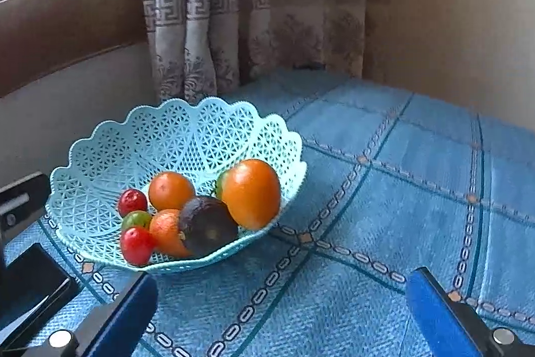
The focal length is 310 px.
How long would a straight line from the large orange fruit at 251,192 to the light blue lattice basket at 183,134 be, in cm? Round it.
Somewhere around 17 cm.
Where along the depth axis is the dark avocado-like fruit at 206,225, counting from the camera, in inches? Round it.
Depth: 7 in.
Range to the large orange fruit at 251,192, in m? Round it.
Depth: 0.18 m.
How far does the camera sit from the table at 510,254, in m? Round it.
Roughly 0.22 m.
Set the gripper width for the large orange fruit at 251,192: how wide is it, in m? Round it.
roughly 0.04 m
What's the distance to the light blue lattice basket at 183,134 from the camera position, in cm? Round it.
Depth: 32 cm.
